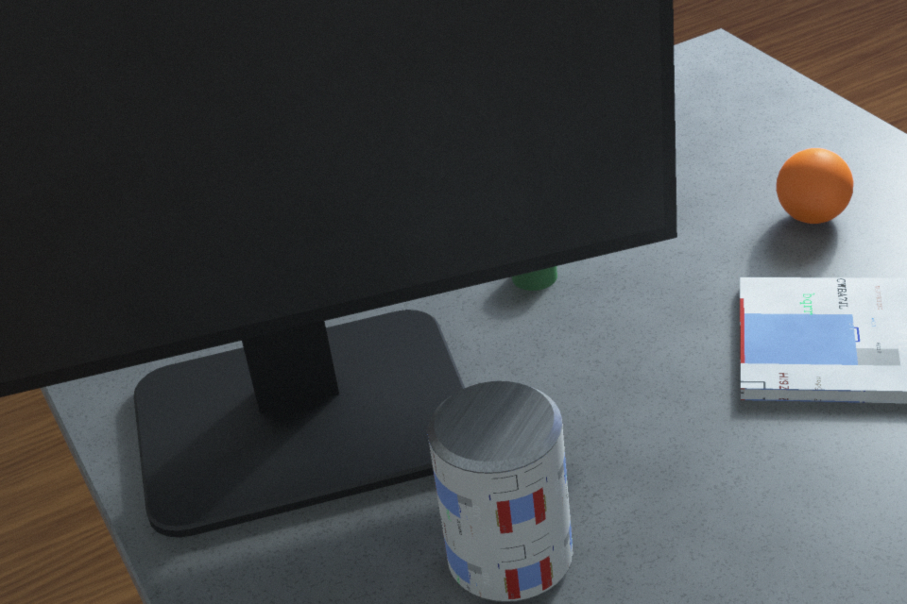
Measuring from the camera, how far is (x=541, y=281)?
3.455ft

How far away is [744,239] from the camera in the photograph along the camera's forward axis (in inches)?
42.55

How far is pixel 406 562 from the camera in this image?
0.853 meters

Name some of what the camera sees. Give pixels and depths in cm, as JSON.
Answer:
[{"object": "can", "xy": [502, 490], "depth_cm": 76.1}, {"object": "ball", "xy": [814, 186], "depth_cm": 105.0}]

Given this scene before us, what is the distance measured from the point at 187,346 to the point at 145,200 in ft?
0.364

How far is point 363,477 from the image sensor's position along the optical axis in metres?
0.901

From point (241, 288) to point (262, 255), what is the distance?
27 millimetres

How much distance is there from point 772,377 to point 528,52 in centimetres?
27.2

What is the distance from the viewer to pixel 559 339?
1.008 meters

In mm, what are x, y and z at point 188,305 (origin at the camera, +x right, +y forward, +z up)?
(-165, 887, -2)

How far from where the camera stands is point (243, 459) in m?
0.927

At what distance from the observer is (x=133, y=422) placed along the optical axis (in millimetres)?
985

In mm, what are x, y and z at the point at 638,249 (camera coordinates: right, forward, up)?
(140, 1085, 40)

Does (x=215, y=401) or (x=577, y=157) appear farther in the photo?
(x=215, y=401)

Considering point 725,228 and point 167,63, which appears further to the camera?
point 725,228

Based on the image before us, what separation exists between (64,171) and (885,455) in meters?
0.521

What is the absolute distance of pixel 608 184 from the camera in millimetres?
914

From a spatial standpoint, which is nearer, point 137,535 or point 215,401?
point 137,535
